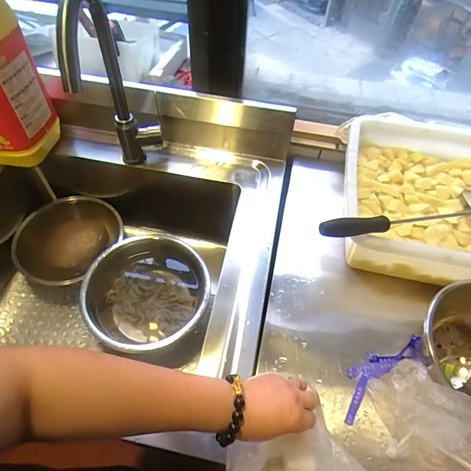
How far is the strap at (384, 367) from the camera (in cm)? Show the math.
Edge pixels: (344, 421), (424, 354)
True size ≈ 15.5 cm
Size in the image = √((424 - 344)² + (421 - 354)²) = 104 px
Focal length ≈ 340 px
Depth = focal length × true size / size in the image = 340 × 15.5 / 104 = 50.7 cm
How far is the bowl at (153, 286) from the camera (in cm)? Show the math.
Edge pixels: (79, 293), (211, 293)
True size ≈ 27.7 cm
Size in the image = 211 - 79 = 132 px
Depth = focal length × true size / size in the image = 340 × 27.7 / 132 = 71.3 cm
